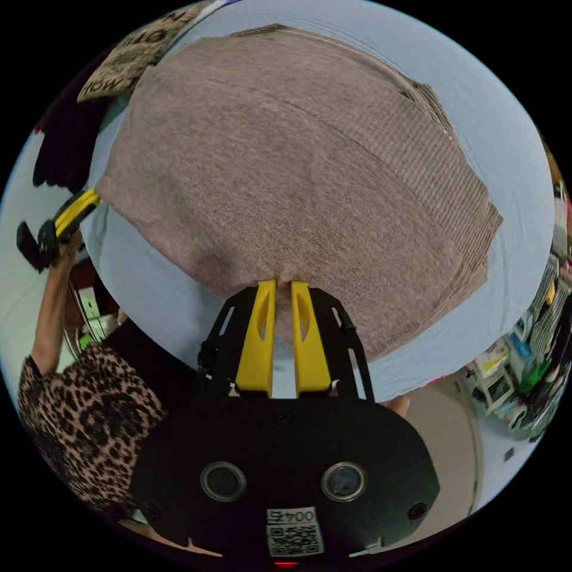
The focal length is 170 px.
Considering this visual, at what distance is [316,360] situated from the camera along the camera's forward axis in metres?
0.069

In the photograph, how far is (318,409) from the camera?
46 mm

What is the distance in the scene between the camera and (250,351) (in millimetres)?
72

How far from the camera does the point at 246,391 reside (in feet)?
0.194

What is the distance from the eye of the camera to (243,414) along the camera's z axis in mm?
45

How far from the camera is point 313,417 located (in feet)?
0.145

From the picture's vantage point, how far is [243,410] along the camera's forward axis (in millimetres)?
46

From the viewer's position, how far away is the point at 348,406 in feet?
0.152

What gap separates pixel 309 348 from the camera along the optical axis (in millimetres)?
74
